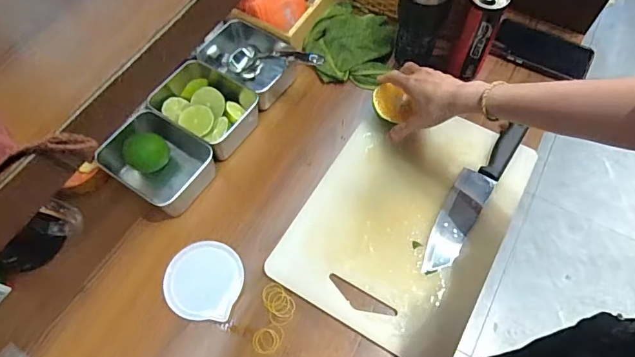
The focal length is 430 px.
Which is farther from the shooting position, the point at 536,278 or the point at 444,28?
the point at 536,278

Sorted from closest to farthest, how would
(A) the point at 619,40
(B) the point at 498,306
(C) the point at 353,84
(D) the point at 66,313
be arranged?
(D) the point at 66,313, (C) the point at 353,84, (B) the point at 498,306, (A) the point at 619,40

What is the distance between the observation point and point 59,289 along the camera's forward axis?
0.546 meters

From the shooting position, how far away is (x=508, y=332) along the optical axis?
128.6 centimetres

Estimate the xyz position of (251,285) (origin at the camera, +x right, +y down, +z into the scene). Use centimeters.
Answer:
(-8.4, 13.8, 55.1)

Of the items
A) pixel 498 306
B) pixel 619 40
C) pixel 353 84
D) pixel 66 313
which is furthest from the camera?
pixel 619 40

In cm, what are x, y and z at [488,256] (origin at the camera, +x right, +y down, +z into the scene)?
(22.1, 10.1, 55.1)

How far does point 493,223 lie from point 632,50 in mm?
1784

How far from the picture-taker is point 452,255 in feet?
1.794

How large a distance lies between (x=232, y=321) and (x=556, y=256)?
122.0cm

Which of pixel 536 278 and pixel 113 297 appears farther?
pixel 536 278

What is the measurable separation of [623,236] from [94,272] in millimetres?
1576

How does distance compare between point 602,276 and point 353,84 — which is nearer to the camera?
point 353,84

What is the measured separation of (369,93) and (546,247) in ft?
3.418

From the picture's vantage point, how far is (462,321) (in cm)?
51.4

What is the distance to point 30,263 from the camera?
544 millimetres

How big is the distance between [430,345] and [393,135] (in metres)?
0.272

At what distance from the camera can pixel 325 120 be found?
66.4cm

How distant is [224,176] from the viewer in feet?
2.011

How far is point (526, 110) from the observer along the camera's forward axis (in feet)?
1.461

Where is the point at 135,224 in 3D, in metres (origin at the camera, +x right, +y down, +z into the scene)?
(-0.247, 0.063, 0.583)

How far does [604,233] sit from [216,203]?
1.396 metres

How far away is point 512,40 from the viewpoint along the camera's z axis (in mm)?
723
